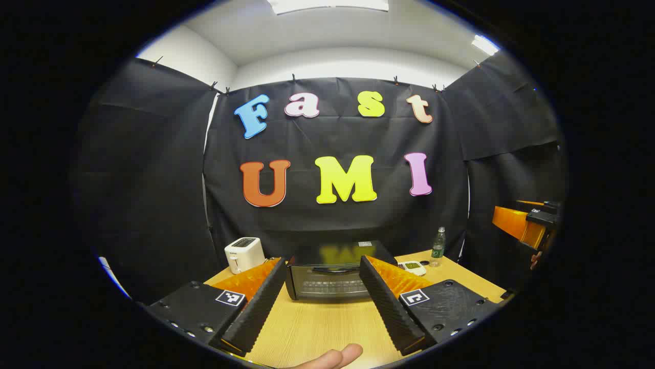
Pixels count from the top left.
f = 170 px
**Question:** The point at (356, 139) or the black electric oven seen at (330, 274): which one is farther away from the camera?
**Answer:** The point at (356, 139) is the more distant one.

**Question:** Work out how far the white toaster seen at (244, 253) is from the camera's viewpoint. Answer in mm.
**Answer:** I'd estimate 537 millimeters.

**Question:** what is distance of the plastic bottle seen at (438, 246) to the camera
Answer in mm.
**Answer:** 505 millimeters or so.

